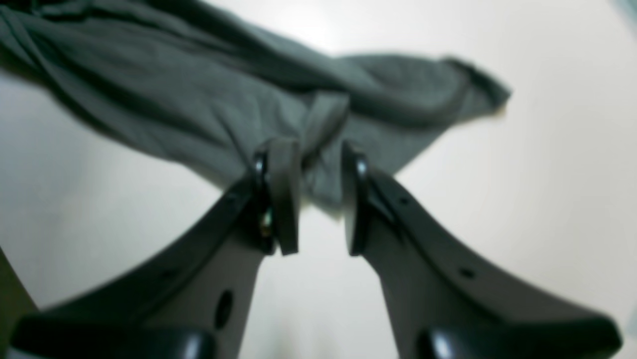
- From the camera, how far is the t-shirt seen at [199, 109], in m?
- 0.241 m
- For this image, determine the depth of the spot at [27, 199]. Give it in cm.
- 23.8 cm
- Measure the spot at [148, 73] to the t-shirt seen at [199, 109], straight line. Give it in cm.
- 5.5 cm
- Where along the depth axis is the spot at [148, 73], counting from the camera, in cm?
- 24.0 cm
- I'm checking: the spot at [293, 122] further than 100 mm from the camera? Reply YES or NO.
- YES
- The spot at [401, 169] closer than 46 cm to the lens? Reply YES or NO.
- YES
